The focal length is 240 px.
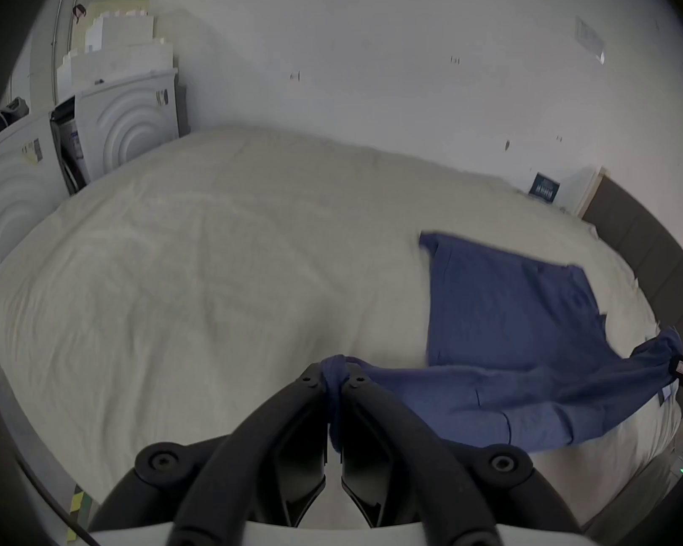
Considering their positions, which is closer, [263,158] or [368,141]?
[263,158]

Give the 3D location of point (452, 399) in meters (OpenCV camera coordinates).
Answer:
(0.114, 0.130, 0.208)

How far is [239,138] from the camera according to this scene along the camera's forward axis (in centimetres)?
76.0

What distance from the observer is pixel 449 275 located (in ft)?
1.146

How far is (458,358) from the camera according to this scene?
251 millimetres

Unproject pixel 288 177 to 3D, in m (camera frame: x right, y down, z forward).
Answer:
(-0.127, -0.229, 0.534)

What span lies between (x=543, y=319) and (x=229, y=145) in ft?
3.212

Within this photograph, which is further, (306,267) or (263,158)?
(263,158)

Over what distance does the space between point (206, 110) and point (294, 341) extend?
4.228ft

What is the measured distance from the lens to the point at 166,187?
44.1cm

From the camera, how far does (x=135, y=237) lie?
32.0cm

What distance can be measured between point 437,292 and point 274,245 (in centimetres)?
25.3

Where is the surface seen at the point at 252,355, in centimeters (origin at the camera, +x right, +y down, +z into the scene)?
(-9.4, 8.8, 23.5)

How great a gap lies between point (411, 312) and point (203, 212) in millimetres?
396

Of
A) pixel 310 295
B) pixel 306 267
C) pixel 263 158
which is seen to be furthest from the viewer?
pixel 263 158

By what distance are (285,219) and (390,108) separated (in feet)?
2.587

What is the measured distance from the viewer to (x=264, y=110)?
0.899m

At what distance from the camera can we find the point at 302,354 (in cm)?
24.5

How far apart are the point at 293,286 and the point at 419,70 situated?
0.984 metres

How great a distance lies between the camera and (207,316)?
25.5 centimetres

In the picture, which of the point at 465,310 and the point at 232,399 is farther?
the point at 465,310

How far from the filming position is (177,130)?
0.866m

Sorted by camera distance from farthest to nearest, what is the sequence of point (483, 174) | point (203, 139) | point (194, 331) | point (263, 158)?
point (483, 174)
point (203, 139)
point (263, 158)
point (194, 331)
